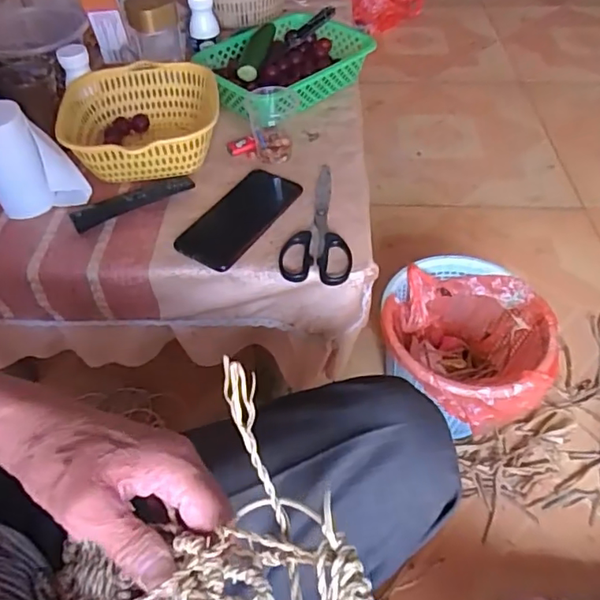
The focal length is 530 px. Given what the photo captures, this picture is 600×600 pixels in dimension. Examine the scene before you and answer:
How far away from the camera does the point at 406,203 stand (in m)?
1.26

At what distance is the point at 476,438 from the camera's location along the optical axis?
2.946 feet

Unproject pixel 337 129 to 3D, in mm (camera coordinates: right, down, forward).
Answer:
(52, -243, 728)

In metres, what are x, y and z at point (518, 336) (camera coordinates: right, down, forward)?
(0.331, 0.052, 0.823)

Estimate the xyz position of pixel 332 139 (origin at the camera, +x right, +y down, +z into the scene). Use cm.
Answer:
(4.5, -22.5, 71.4)

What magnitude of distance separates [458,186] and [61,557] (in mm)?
1169

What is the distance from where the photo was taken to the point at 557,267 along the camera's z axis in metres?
1.13

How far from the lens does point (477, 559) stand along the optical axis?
2.617ft

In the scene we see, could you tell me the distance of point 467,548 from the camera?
0.81 m

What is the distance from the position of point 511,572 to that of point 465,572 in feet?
0.21

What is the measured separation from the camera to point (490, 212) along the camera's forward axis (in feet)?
4.06

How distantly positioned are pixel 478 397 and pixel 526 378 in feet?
0.22

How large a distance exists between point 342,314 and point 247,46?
0.46 meters

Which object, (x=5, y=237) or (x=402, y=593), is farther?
(x=402, y=593)

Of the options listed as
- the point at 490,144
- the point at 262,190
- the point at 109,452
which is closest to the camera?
the point at 109,452

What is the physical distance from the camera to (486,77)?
1595 mm

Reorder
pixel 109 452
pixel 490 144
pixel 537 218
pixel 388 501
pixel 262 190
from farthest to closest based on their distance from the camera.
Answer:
pixel 490 144 > pixel 537 218 > pixel 262 190 > pixel 388 501 > pixel 109 452

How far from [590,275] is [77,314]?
39.25 inches

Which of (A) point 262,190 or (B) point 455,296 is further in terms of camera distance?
(B) point 455,296

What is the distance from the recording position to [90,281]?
1.876 feet

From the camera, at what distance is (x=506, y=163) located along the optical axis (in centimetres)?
133.1
